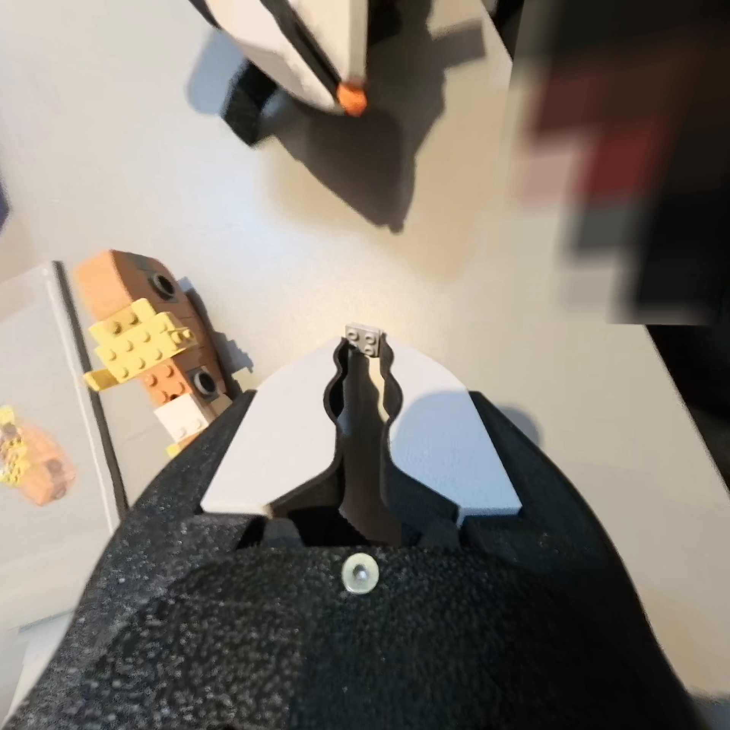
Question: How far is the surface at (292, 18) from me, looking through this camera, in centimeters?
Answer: Around 8.8 centimeters

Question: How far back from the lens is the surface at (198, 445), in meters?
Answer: Around 0.076 meters

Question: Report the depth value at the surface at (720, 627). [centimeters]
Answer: Around 12.3 centimeters

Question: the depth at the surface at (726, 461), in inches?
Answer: Around 8.3 inches

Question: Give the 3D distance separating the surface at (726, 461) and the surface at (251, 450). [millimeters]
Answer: Around 311 millimeters

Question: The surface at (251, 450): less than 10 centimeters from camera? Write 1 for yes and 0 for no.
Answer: 1

